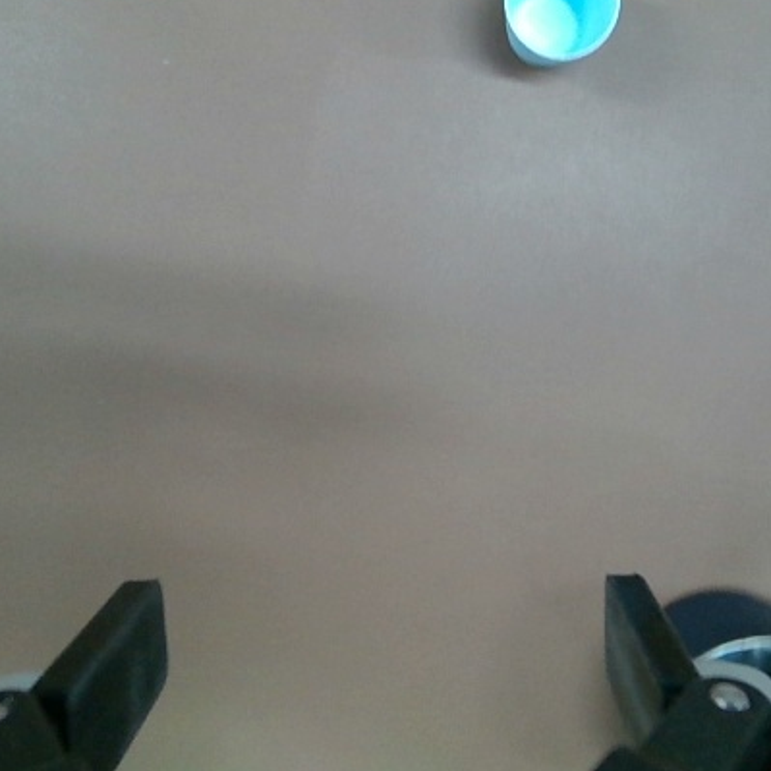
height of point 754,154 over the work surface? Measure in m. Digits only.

0.000

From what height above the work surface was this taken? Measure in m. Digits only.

0.596

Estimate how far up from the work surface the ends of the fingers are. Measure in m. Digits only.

0.442

